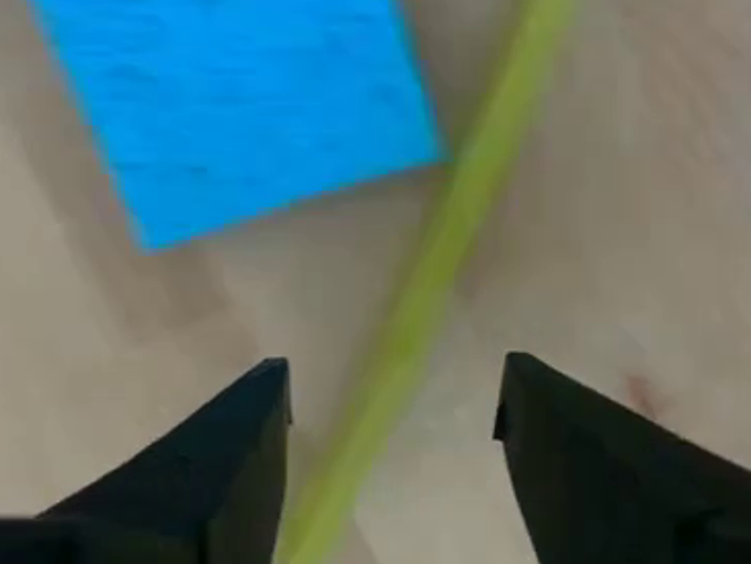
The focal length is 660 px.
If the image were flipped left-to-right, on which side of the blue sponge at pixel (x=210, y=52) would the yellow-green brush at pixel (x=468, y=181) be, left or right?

Left.

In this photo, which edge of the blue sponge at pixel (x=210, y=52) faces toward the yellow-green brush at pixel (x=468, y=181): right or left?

Right.

